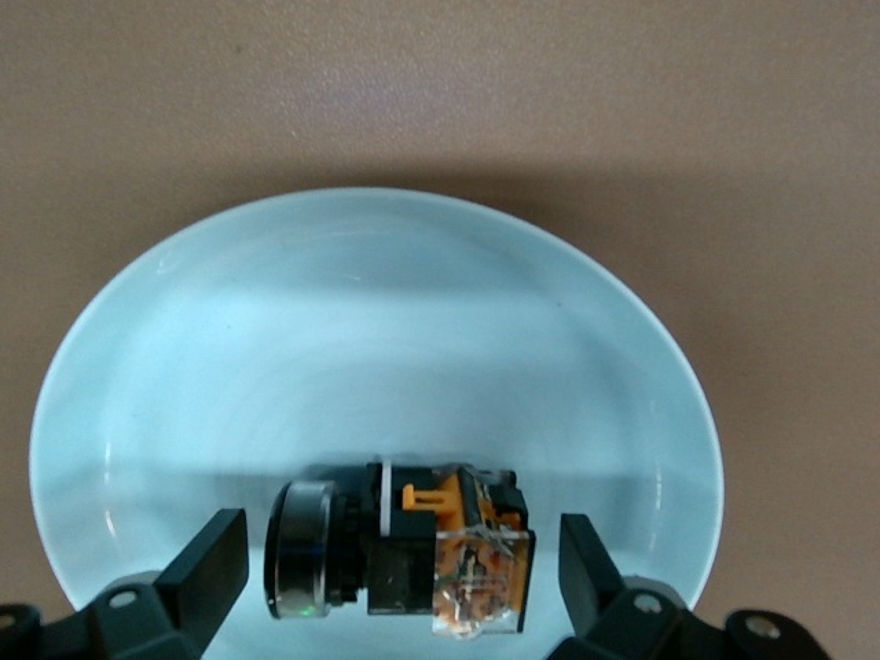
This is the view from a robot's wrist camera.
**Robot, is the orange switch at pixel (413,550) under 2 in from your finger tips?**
Yep

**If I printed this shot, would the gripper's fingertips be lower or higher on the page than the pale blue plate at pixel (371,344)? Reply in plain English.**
In the shot, the gripper's fingertips appear lower than the pale blue plate at pixel (371,344).

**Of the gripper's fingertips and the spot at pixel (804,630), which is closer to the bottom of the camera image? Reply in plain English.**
The spot at pixel (804,630) is nearer the bottom of the camera image than the gripper's fingertips.

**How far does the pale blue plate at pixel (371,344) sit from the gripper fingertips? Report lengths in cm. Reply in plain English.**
Measured at the fingertips, my distance to the pale blue plate at pixel (371,344) is 6.0 cm.

